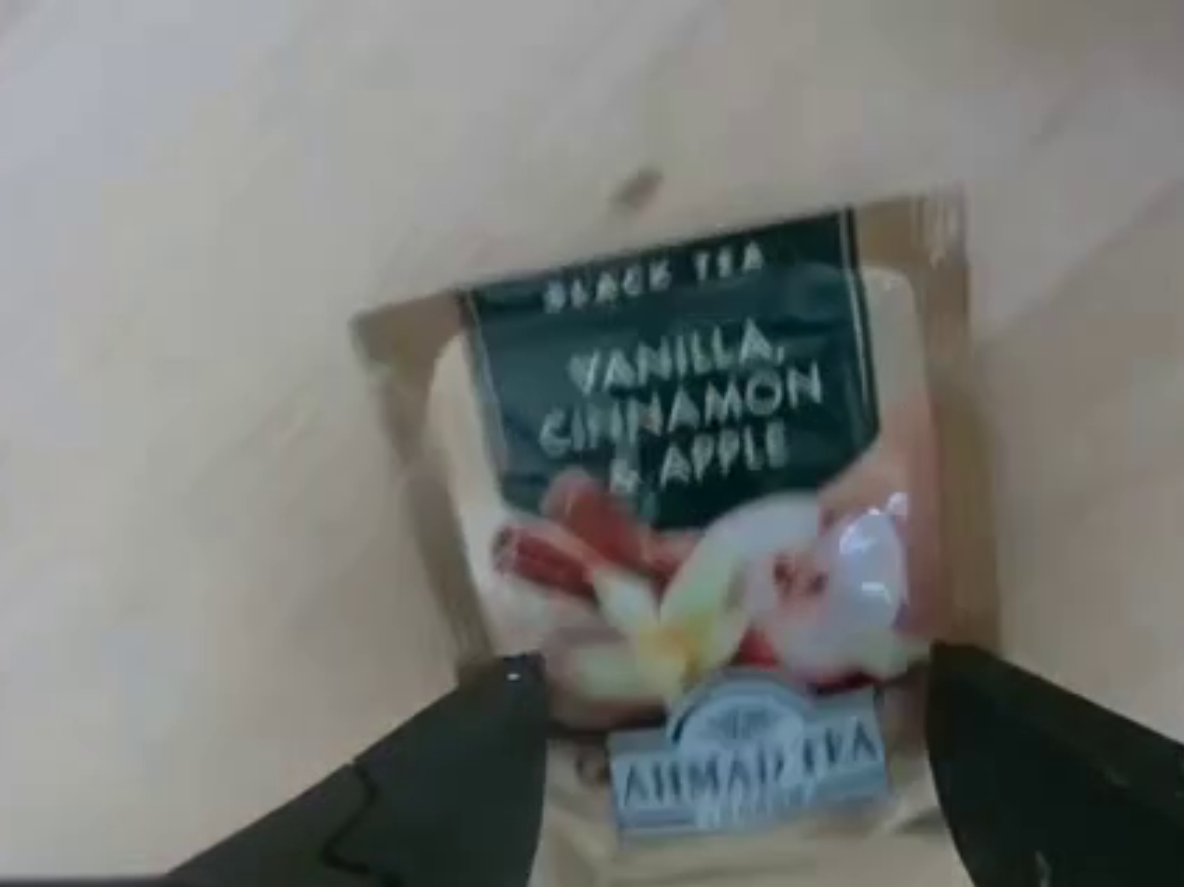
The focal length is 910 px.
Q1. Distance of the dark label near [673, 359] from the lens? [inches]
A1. 3.6 inches

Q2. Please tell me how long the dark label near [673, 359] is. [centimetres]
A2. 4.0 centimetres

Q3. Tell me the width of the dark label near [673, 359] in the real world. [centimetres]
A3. 2.8 centimetres

